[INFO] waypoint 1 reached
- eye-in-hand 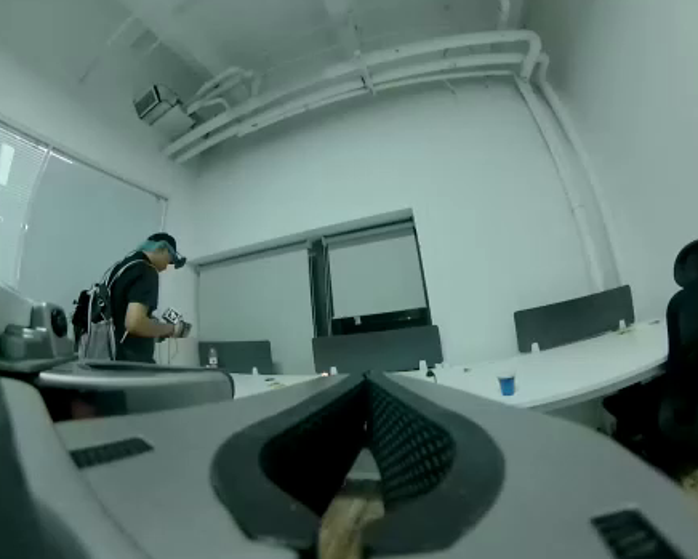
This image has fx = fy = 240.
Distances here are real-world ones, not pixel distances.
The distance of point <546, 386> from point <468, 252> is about 0.9m.
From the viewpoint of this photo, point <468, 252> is 1.4m away.
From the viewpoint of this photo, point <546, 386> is 0.7m away.
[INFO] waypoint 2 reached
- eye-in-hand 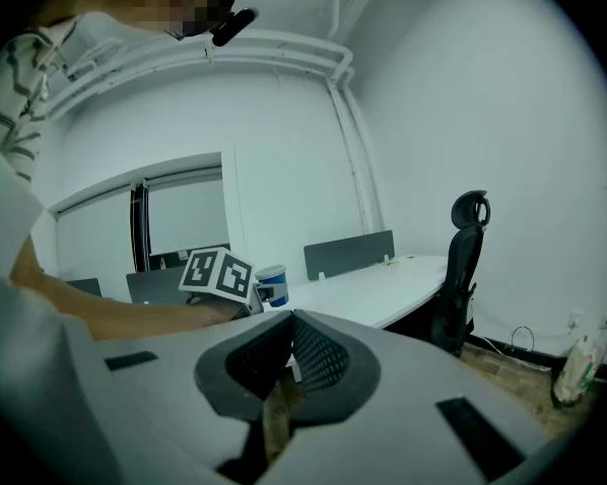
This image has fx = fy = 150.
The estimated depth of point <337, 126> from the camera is 1.3m.
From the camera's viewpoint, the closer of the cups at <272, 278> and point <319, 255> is the cups at <272, 278>.
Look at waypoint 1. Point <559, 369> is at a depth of 0.8m.
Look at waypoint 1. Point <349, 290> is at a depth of 1.8m.
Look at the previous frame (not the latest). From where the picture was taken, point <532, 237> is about 1.3m away.
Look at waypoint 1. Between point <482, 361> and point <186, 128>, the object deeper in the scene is point <186, 128>.
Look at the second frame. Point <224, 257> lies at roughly 0.2m from the camera.
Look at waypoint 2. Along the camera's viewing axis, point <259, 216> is 1.0m out.
